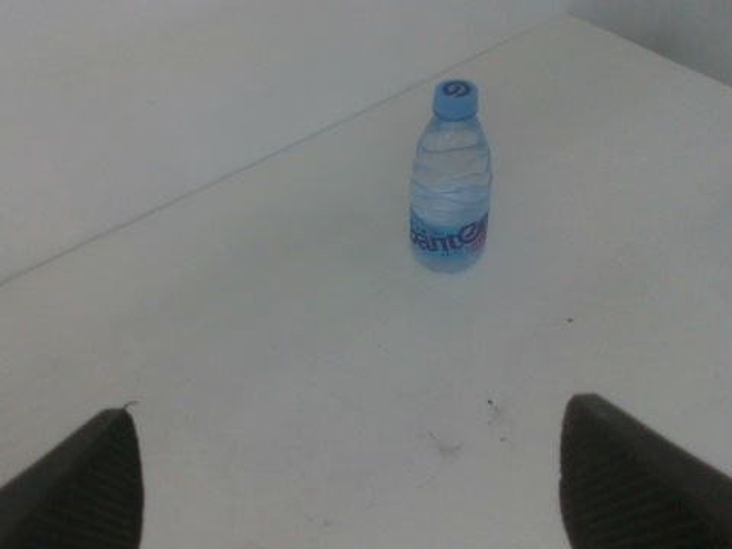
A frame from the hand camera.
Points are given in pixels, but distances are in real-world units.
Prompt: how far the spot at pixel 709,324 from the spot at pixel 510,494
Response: roughly 21.3 centimeters

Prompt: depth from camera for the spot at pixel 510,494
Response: roughly 45.7 centimeters

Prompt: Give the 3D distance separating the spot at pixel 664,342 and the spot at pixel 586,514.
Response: roughly 45.9 centimeters

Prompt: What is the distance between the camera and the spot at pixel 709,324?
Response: roughly 53.7 centimeters

